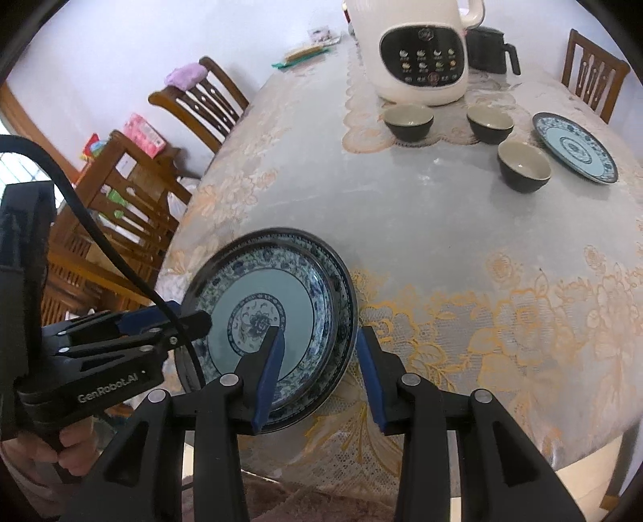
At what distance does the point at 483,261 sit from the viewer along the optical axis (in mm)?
163

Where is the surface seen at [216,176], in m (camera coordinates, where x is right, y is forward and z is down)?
(-0.171, 0.356, -0.151)

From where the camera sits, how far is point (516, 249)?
0.155m

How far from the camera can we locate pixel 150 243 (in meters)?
0.549

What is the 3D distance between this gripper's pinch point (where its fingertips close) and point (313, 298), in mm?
55

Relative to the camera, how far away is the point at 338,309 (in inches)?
6.44

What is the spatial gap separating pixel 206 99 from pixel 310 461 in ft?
3.677

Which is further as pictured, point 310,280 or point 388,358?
point 310,280

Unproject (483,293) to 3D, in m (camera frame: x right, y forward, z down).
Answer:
(0.118, 0.153, 0.018)

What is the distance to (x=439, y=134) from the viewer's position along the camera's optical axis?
0.791 feet

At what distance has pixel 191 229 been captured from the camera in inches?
12.17

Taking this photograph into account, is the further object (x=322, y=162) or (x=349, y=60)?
(x=349, y=60)

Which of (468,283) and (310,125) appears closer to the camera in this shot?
(468,283)

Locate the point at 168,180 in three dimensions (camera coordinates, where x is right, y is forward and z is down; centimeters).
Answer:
(-44.6, 58.4, -26.0)

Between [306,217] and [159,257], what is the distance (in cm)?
54.0

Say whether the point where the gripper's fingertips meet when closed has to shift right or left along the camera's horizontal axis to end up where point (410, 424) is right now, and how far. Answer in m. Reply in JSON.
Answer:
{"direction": "right", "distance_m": 0.025}

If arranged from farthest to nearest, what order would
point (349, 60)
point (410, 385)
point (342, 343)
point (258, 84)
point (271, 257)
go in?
1. point (258, 84)
2. point (349, 60)
3. point (271, 257)
4. point (342, 343)
5. point (410, 385)

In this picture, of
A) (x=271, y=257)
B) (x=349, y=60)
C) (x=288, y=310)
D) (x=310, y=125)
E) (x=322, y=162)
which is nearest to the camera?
(x=288, y=310)

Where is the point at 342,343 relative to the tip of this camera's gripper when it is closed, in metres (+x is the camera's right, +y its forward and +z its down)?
(0.012, 0.023, 0.011)

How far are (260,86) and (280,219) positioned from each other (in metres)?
1.219

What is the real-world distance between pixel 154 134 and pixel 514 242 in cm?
187.0

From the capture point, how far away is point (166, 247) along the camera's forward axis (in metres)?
0.595

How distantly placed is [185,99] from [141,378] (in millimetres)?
994

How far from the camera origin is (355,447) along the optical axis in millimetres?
134

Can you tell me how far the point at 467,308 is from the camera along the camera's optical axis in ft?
0.501

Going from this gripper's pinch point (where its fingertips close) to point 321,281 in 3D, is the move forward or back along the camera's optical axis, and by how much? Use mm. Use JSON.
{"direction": "forward", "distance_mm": 53}

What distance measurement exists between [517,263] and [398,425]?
0.167 metres
